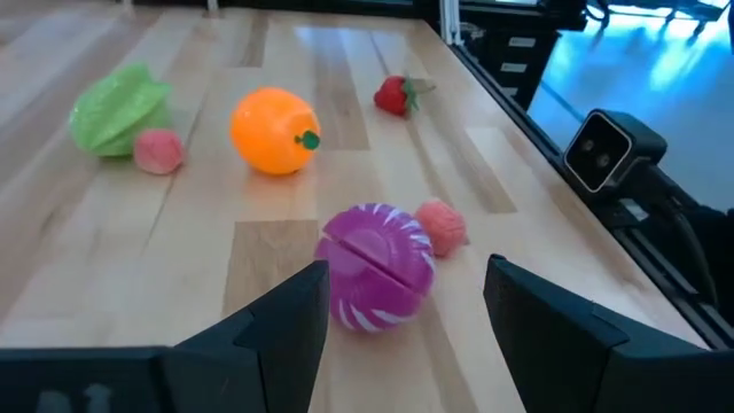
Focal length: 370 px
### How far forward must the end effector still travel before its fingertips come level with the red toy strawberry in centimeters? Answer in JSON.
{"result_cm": 23}

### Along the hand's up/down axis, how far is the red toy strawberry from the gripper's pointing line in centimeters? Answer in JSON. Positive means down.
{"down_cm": -4}

